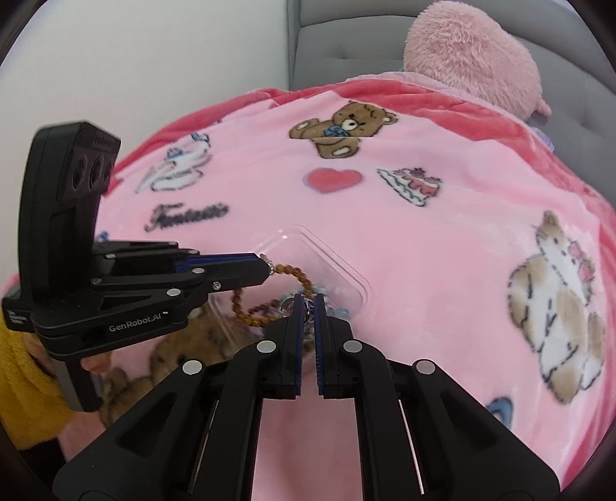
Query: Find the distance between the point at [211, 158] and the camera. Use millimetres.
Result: 429 millimetres
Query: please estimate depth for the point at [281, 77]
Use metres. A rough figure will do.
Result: 0.94 metres
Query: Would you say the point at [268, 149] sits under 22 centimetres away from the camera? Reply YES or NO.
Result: NO
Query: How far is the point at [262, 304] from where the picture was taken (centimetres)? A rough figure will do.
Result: 22 centimetres
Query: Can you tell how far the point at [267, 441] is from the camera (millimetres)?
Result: 133 millimetres
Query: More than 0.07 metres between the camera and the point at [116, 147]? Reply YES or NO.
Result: YES
